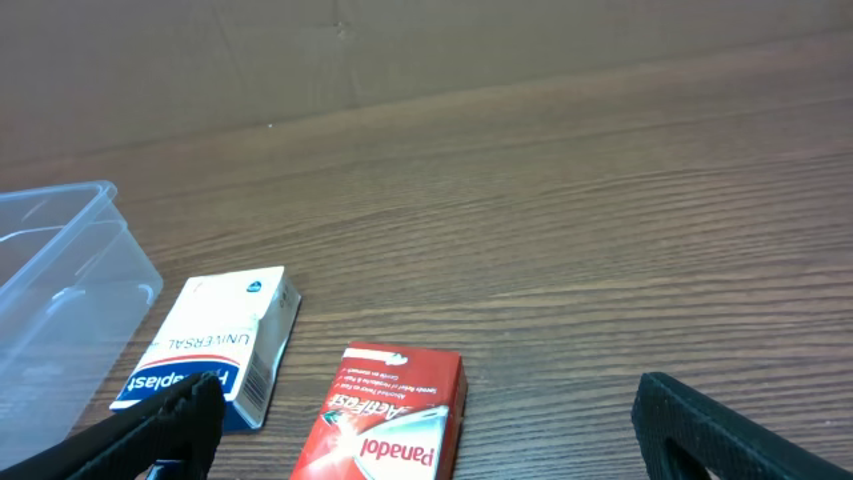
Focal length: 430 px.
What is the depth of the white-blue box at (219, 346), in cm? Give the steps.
Actual size ≈ 8.2 cm
Edge pixels: (160, 328), (278, 364)
Size in pixels = √((278 − 160)² + (364 − 328)²) = 123 px
Depth = focal length × actual size / size in pixels = 430 × 8.2 / 123 = 28.7 cm
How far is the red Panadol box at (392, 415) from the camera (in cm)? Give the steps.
Actual size ≈ 7.2 cm
Edge pixels: (320, 410), (460, 421)
Size in pixels = √((460 − 320)² + (421 − 410)²) = 140 px
Depth = focal length × actual size / size in pixels = 430 × 7.2 / 140 = 22.1 cm
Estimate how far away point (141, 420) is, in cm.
7.1
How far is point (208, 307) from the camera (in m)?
0.293
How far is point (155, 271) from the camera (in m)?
0.363
